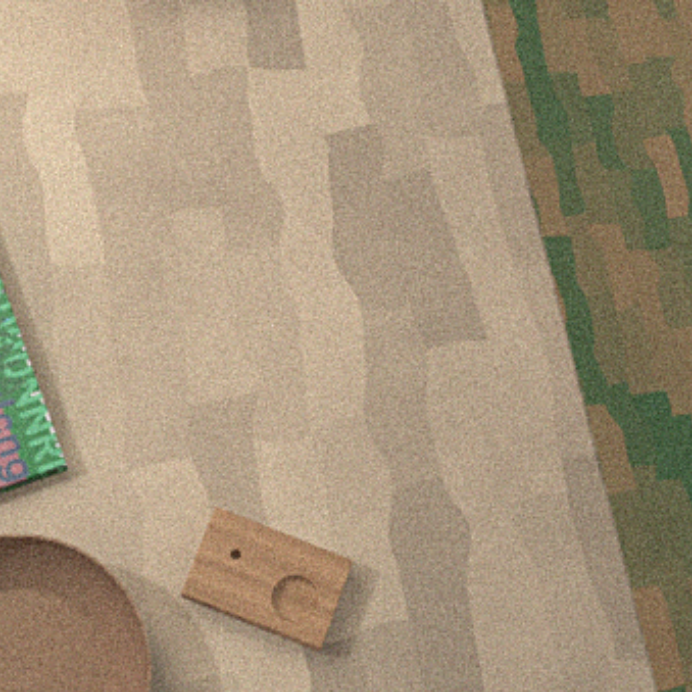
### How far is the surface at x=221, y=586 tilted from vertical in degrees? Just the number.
90

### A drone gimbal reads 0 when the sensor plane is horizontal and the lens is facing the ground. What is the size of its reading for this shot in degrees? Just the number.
20

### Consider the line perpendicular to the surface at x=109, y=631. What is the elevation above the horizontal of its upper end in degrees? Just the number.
51

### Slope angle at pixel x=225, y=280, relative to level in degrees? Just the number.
0

